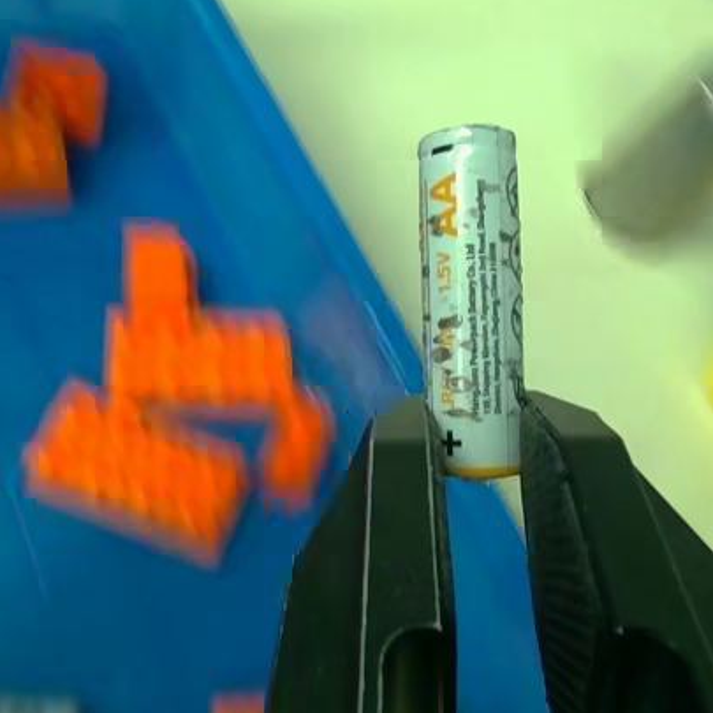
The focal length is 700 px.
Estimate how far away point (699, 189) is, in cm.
35.9
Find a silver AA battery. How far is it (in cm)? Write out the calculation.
Position in the image: (467, 326)
Opposite edges: (467, 125), (477, 477)
Span in pixels = √((477 - 467)² + (477 - 125)²) = 352 px
Physical span ≈ 4.8 cm
Distance = focal length × physical span / span in pixels = 700 × 4.8 / 352 = 9.5 cm
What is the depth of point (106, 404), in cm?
22.3
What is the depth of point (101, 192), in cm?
26.3
